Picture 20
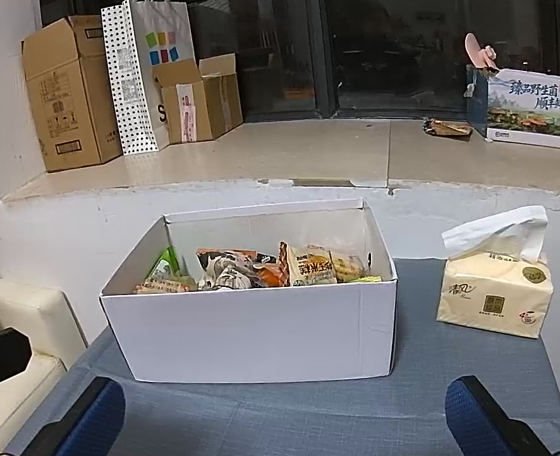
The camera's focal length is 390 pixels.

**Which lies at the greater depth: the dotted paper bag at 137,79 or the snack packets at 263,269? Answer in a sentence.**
When the dotted paper bag at 137,79 and the snack packets at 263,269 are compared by camera distance, the farther is the dotted paper bag.

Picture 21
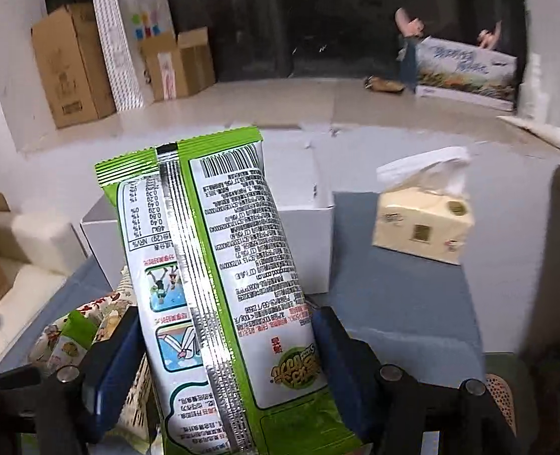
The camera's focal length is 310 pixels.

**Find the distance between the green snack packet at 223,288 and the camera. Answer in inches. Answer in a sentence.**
In this image, the depth of the green snack packet at 223,288 is roughly 4 inches.

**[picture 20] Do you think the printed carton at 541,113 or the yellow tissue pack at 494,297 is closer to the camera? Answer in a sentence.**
Of the printed carton at 541,113 and the yellow tissue pack at 494,297, the one in front from the camera's view is the yellow tissue pack.

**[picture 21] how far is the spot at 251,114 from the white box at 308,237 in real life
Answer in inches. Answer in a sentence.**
A string stretched from the white box at 308,237 to the spot at 251,114 would measure 14 inches.

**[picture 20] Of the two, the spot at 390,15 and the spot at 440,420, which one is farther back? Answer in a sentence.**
Between the spot at 390,15 and the spot at 440,420, the one lying at greater depth is the spot at 390,15.

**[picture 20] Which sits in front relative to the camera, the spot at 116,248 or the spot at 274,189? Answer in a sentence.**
Of the spot at 116,248 and the spot at 274,189, the camera is closer to the spot at 274,189.

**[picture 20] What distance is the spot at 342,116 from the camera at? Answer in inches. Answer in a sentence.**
The estimated depth of the spot at 342,116 from the camera is 41 inches.

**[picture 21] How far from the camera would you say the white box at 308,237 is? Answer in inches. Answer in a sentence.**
Looking through the camera, the white box at 308,237 is about 12 inches away.

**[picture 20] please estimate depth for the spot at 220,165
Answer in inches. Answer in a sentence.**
The estimated depth of the spot at 220,165 from the camera is 28 inches.

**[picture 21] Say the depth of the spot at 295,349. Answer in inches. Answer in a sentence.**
Relative to the camera, the spot at 295,349 sits at a depth of 4 inches.

